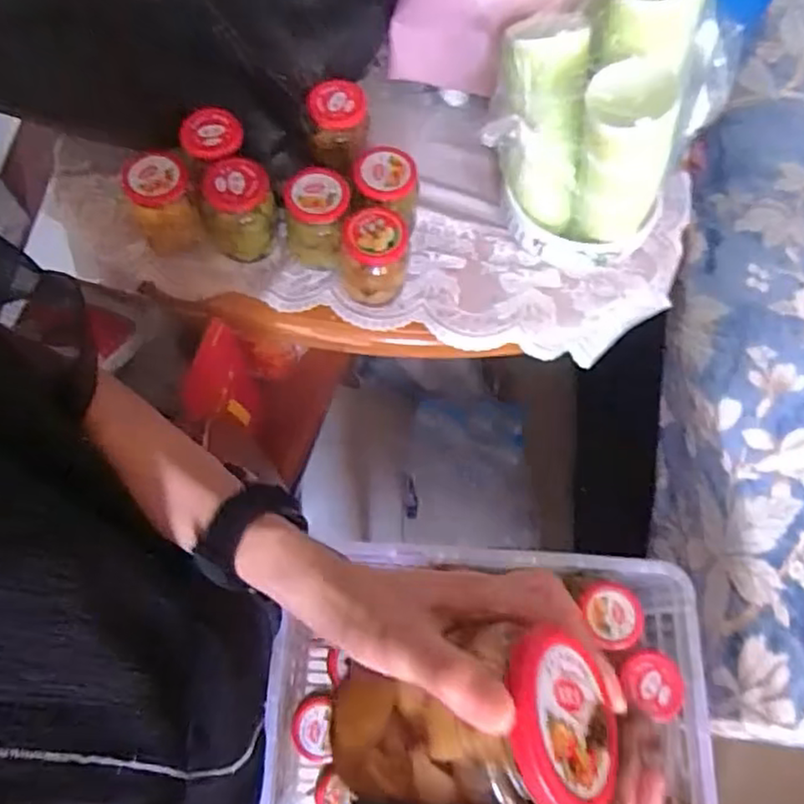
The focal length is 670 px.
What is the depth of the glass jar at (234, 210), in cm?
80.5
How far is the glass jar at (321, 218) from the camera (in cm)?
80.2
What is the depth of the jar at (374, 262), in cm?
78.4
